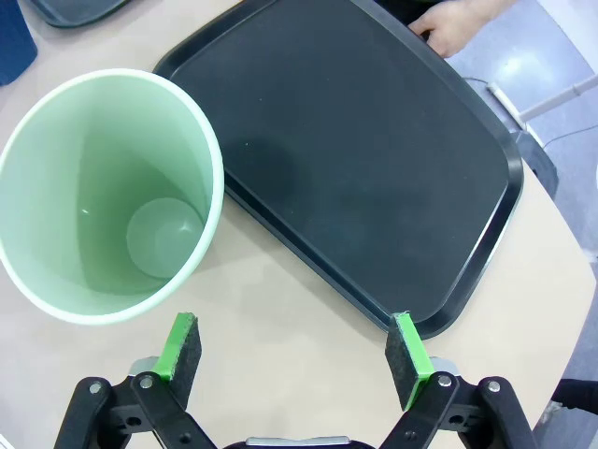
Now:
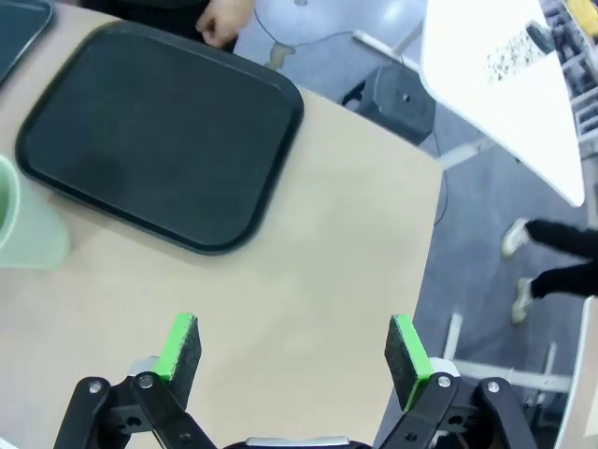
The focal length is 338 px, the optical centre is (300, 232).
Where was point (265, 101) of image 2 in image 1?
[486, 155]
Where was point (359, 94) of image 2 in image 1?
hidden
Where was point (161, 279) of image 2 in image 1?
[318, 345]
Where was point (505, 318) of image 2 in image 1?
hidden
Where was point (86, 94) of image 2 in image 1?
[275, 48]
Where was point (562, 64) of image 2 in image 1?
out of view
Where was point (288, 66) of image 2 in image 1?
hidden
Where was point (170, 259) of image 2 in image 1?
[339, 323]
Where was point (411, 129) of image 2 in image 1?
hidden
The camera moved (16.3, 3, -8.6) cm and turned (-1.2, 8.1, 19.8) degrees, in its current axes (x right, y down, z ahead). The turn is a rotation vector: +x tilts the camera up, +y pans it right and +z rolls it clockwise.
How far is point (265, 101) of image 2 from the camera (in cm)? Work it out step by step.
In image 1: (486, 155)
Lens distortion: too large to triangulate
Depth by eye ≈ 43.3 cm
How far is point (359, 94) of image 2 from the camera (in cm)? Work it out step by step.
In image 1: hidden, so can't triangulate
Depth by eye ≈ 126.4 cm
